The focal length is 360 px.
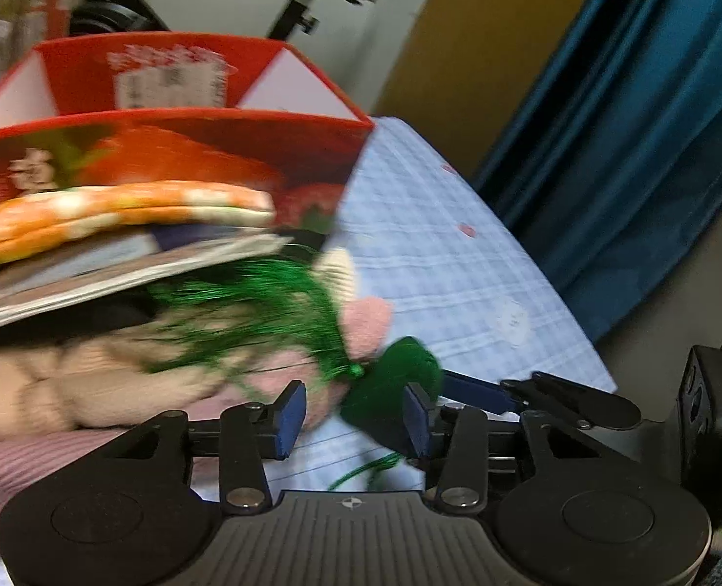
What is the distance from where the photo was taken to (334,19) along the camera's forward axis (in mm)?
987

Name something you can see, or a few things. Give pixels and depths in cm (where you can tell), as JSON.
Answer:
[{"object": "blue curtain", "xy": [628, 133], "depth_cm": 50.5}, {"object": "pink cloth", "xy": [367, 319]}, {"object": "green pouch", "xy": [391, 387], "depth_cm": 17.5}, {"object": "red box", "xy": [175, 142], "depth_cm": 17.3}, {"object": "desk", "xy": [438, 246], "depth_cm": 33.2}]

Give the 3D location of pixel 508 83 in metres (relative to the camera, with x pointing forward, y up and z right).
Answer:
(0.651, 0.457, 0.322)

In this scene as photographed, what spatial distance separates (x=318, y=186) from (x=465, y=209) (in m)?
0.22

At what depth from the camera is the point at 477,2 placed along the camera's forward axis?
1.685 ft

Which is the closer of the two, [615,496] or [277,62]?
[615,496]

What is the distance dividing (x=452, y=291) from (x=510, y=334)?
6.3 cm

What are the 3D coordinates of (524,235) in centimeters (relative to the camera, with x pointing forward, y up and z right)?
(81.5, 14.1, 39.7)

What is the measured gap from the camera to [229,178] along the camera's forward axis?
0.21 m

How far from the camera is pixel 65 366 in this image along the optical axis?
136 millimetres

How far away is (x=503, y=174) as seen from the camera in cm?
81.4

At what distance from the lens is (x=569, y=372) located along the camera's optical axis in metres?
0.29

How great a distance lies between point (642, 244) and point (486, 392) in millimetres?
562

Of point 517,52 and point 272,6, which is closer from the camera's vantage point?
point 517,52

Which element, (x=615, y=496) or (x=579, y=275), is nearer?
(x=615, y=496)

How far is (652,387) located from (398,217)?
56.9 cm

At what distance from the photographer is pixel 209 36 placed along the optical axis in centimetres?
29.2

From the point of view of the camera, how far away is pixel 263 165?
8.56 inches
